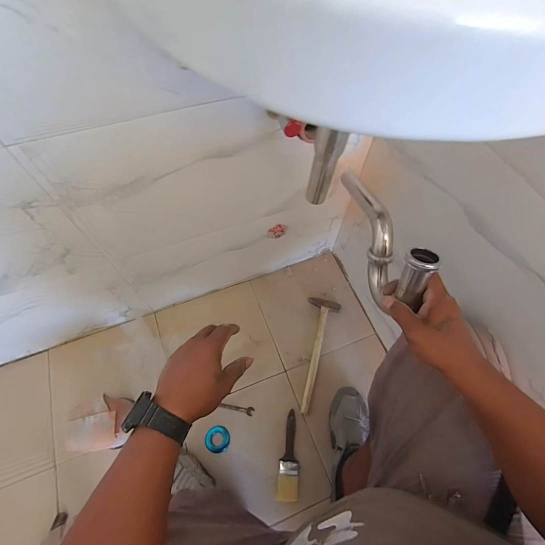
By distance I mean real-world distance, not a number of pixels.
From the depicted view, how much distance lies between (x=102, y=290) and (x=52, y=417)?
1.215 feet

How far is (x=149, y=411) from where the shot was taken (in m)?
0.324

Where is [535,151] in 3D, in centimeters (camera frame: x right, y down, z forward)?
(31.8, -14.6, 36.7)

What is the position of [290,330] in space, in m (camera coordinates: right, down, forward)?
(0.054, 0.178, 0.932)

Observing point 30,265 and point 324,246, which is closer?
point 30,265

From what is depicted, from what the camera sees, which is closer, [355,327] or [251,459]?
[251,459]

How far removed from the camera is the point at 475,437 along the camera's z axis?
41.6cm

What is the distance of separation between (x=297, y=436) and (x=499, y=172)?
2.306ft

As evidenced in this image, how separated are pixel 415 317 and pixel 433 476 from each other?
234 millimetres

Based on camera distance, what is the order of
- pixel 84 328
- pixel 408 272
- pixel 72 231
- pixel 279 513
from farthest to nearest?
pixel 84 328, pixel 279 513, pixel 72 231, pixel 408 272

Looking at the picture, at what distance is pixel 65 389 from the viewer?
0.815 m

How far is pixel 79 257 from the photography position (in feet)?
1.983

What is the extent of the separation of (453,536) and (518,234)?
1.207ft

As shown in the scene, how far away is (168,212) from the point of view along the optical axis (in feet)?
1.996

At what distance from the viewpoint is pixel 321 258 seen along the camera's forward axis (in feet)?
3.332

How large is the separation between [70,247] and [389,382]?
24.68 inches

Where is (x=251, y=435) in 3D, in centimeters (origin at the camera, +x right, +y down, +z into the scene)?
(-5.4, 41.5, 77.6)

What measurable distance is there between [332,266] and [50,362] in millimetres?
870

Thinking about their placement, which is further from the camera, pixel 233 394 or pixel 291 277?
pixel 291 277

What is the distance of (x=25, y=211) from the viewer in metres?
0.478

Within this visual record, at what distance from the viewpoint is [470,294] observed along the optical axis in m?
0.513

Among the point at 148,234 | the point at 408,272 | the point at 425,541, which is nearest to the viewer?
the point at 425,541

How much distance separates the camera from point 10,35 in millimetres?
310
